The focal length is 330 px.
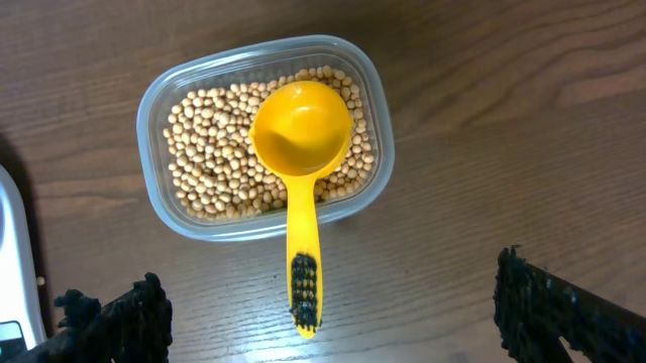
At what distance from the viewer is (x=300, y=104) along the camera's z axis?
22.0 cm

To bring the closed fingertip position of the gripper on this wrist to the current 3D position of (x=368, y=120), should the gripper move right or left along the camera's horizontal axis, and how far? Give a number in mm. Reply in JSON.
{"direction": "right", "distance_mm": 33}

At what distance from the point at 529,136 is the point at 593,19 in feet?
0.369

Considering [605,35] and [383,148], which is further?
[605,35]

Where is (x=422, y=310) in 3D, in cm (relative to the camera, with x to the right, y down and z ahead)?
(8.6, 10.9, 27.3)

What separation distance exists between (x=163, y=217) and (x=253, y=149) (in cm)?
7.4

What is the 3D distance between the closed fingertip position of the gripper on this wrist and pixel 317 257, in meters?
0.101

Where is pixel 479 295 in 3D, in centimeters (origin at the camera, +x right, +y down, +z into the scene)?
(13.3, 9.7, 27.1)

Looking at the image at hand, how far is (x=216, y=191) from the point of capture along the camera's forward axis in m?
0.224

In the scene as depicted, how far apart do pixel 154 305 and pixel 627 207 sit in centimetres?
34.8

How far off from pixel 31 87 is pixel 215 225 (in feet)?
0.771

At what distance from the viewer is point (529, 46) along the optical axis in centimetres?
27.5

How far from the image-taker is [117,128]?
0.942 feet

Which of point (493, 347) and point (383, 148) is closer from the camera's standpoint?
point (383, 148)

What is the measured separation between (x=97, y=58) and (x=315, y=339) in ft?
1.022

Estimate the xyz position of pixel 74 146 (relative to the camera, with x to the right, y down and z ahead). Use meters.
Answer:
(-0.218, -0.029, 0.288)

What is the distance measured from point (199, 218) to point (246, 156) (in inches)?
2.06

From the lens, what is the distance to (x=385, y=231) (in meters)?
0.276

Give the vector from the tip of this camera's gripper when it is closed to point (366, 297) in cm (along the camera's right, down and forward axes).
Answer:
(4.0, 6.5, 18.1)

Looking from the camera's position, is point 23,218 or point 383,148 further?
point 23,218

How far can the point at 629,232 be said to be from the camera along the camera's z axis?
0.267 m

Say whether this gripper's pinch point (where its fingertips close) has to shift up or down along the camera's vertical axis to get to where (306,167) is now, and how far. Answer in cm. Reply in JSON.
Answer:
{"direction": "up", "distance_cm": 4.3}

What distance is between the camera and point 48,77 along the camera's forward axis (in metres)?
0.290

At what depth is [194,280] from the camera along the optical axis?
11.11 inches

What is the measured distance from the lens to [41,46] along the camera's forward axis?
291mm
